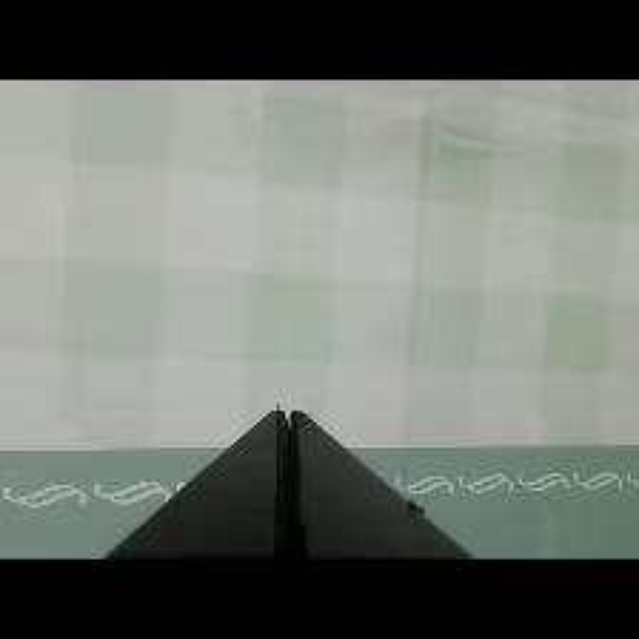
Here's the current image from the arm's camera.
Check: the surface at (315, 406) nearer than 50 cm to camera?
yep
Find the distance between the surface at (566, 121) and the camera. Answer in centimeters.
34.0 cm
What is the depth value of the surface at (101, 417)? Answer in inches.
11.0 in
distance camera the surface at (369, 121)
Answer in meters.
0.308 m
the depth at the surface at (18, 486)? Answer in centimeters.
27.2 cm
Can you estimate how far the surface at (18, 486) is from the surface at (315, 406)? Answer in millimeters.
127 mm
